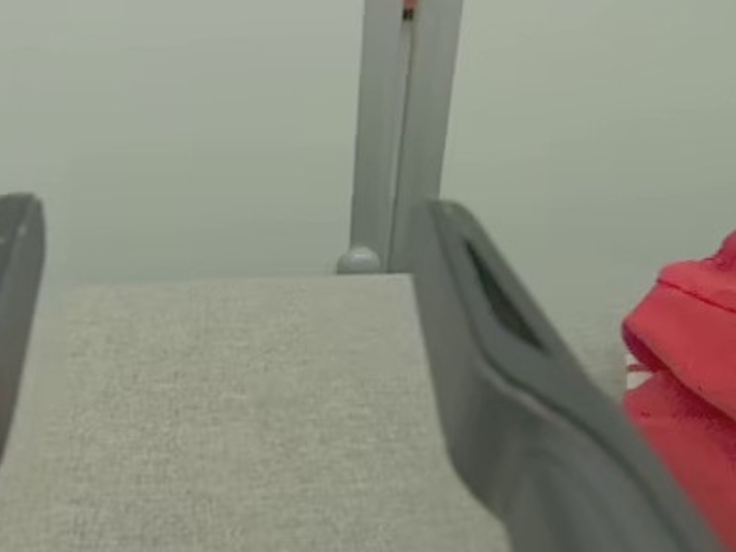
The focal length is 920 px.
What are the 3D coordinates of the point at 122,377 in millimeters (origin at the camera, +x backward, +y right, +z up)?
(-396, -108, -45)

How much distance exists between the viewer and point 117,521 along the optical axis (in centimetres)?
31.8

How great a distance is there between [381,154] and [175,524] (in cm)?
51.4

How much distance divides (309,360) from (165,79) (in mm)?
375

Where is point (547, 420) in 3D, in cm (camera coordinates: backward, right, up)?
(-8.3, 1.5, -1.2)

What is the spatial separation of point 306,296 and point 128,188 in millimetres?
320

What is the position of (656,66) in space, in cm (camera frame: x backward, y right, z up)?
(-80.6, 23.7, 17.8)

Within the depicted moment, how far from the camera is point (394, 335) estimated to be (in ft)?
1.49

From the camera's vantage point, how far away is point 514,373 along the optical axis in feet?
0.28

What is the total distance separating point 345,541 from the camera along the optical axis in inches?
12.76

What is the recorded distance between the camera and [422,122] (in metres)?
0.78

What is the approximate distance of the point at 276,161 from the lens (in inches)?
30.31

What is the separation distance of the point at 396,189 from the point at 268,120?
0.13 meters

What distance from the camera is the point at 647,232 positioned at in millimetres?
883

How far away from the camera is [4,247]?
9.0cm

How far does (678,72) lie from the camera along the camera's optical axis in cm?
81.3

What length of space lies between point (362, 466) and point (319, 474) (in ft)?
0.06

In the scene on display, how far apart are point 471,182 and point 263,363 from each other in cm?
44.0
